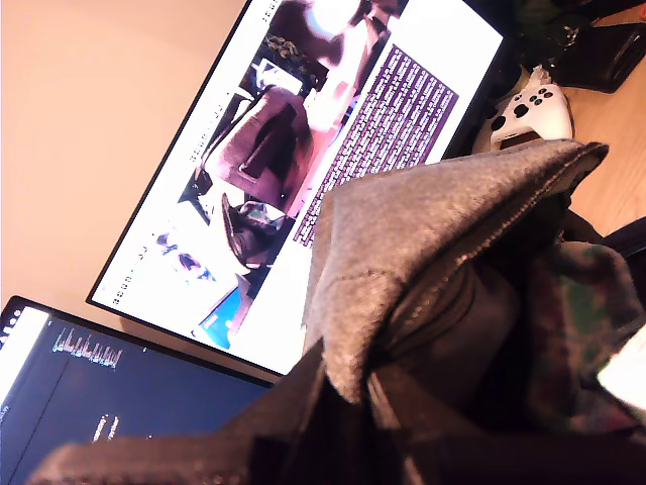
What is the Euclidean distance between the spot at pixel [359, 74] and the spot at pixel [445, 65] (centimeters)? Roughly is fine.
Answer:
12 centimeters
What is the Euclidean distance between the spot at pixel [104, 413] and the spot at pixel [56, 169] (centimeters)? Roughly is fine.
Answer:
29 centimeters
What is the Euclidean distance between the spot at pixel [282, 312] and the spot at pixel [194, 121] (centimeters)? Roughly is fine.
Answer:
24 centimeters
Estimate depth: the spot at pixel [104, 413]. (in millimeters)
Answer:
458 millimeters
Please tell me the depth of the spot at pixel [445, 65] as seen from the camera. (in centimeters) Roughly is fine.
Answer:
59 centimeters
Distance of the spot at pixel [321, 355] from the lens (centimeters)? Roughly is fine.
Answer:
11 centimeters
